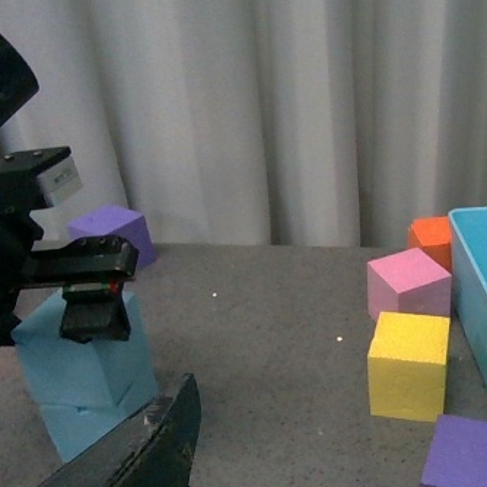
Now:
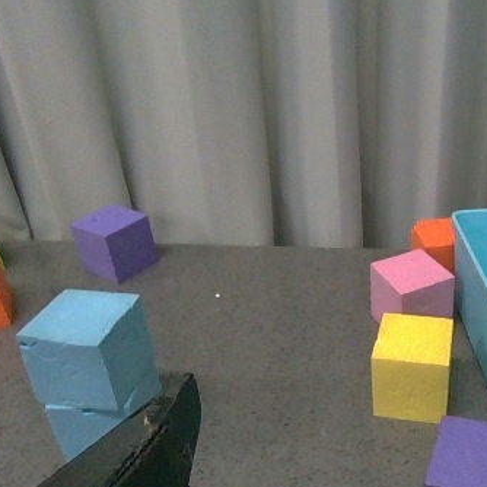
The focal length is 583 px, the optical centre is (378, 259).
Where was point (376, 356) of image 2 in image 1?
[373, 355]
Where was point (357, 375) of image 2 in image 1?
[354, 374]
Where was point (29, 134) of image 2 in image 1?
[25, 134]
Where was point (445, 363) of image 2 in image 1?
[442, 362]
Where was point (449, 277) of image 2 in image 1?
[446, 276]
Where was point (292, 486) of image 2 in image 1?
[288, 485]
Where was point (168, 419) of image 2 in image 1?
on the gripper
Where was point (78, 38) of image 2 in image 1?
[73, 37]
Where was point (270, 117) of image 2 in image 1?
[267, 116]
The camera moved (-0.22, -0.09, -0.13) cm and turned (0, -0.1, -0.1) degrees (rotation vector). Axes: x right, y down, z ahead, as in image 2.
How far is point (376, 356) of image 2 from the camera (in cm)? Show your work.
Same point in image 1: (373, 355)
Lens distortion: small
Corrected for the turn = (373, 355) rotated by (0, 0.1, 0.1) degrees = (374, 355)
Parallax in x = 374 - 376 = -2 px, too small to triangulate
Depth by eye ~ 43.9 cm
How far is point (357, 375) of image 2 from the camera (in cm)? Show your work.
Same point in image 1: (354, 374)
Lens distortion: small
Corrected for the turn = (354, 374) rotated by (0, 0.1, 0.1) degrees = (355, 374)
Parallax in x = 355 - 357 = -2 px, too small to triangulate
Depth by eye ~ 51.3 cm
